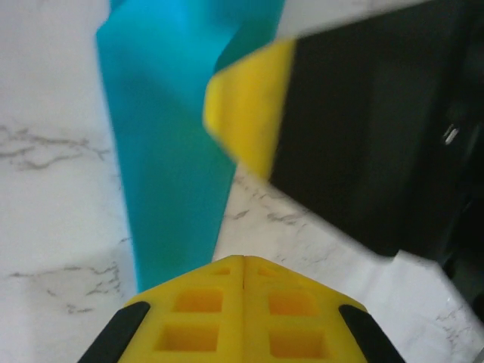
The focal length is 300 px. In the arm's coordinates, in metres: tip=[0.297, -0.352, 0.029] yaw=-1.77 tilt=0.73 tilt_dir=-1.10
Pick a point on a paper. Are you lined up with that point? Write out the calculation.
Paper: pixel (166, 151)
Spot straight below the gripper: (216, 256)
Gap right in the picture ≈ -0.019 m
Gap up in the picture ≈ 0.039 m
Picture right, in the arm's axes = (cos(yaw), sin(yaw)) = (cos(-1.77), sin(-1.77)) = (-0.198, -0.980)
Picture up, in the arm's axes = (-sin(yaw), cos(yaw)) = (0.980, -0.198)
Move = gap right · picture right + gap up · picture up = -0.019 · (-0.198, -0.980) + 0.039 · (0.980, -0.198) = (0.042, 0.011) m
Target = tip + move = (0.297, -0.352) + (0.042, 0.011) = (0.339, -0.341) m
Distance to move = √(0.042² + 0.011²) = 0.043 m
Lined up (within 0.02 m)? 0.043 ≥ 0.02, so no
